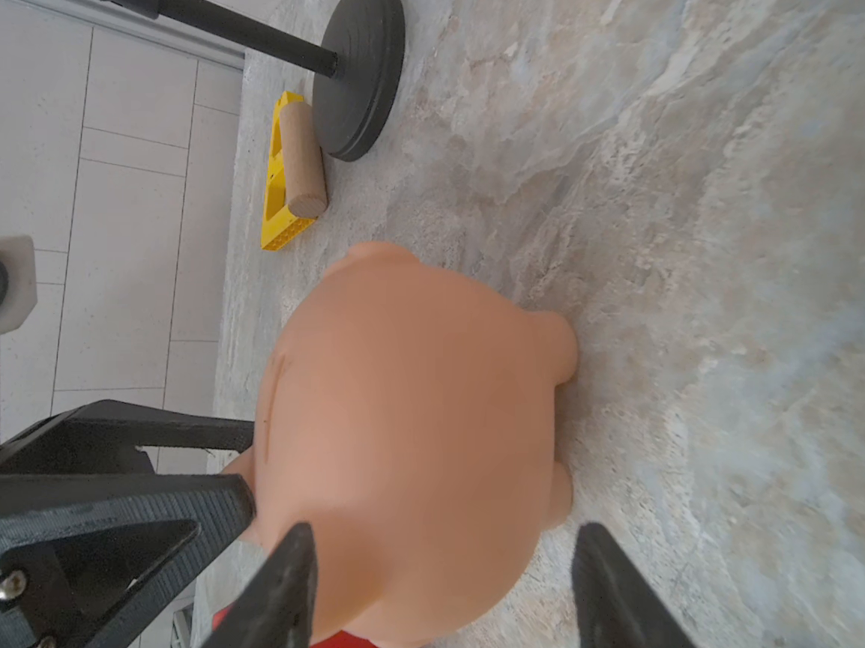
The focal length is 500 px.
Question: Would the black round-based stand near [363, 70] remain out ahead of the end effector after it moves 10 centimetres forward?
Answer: Yes

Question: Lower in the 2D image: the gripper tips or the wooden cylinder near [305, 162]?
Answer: The gripper tips

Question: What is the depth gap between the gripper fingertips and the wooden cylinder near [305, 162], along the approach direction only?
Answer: 32.3 centimetres

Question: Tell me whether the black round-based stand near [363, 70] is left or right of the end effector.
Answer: Left

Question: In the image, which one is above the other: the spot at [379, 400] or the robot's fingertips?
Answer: The spot at [379, 400]

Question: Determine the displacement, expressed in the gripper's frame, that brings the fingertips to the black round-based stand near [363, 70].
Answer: 5.7 centimetres to the left, 4.2 centimetres up and 28.8 centimetres forward

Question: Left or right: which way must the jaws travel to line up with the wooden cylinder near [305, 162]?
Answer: Left

